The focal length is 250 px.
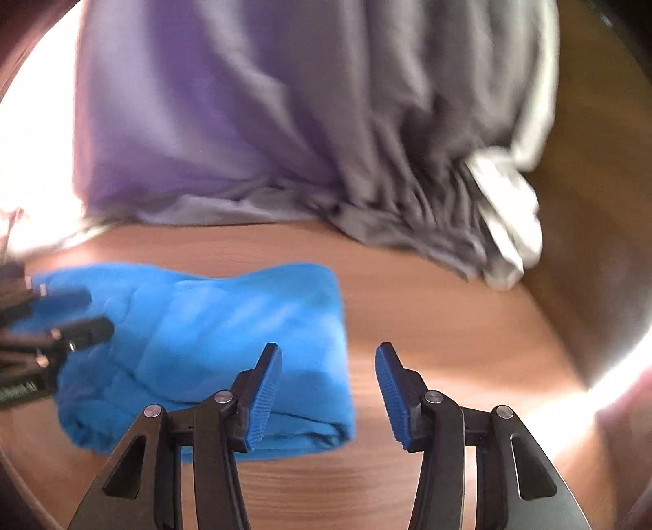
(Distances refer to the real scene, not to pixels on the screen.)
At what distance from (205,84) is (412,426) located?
1.383 ft

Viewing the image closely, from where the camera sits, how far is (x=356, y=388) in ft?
0.594

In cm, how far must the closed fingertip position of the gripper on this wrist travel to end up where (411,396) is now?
5.9

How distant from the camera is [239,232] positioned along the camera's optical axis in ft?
1.117

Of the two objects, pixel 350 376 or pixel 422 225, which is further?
pixel 422 225

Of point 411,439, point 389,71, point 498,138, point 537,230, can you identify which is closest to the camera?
point 411,439

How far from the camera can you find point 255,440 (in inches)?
2.67

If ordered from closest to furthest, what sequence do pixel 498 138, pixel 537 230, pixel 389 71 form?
pixel 389 71
pixel 498 138
pixel 537 230

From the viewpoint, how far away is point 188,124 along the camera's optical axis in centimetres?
26.4

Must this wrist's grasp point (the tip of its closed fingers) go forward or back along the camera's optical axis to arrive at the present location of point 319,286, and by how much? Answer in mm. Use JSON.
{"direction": "forward", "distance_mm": 75}

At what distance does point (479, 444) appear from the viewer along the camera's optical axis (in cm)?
6.2

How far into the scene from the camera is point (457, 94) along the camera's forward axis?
0.530ft

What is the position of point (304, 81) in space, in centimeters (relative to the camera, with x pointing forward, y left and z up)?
(20.5, 2.8, 21.1)

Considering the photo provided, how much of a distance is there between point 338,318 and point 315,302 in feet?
0.072

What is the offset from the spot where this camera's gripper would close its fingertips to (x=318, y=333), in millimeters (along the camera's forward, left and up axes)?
(41, 10, -1)

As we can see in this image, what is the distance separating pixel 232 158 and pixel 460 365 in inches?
15.74

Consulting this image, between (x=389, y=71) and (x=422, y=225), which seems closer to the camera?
(x=389, y=71)

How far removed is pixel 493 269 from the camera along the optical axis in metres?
0.292

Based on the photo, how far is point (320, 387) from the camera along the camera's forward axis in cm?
14.0

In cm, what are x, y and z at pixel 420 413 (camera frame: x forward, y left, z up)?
(7.0, -2.9, -4.4)

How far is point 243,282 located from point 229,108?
10.12 inches

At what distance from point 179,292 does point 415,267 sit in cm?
27.3

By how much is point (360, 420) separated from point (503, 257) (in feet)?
0.883

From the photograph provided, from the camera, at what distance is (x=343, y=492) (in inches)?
4.66

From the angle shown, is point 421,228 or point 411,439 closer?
point 411,439

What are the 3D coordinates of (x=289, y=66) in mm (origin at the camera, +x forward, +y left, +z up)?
(197, 45, 233)

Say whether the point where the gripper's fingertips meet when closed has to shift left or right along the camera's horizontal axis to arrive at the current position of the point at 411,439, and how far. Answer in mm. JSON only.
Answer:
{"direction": "right", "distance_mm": 24}
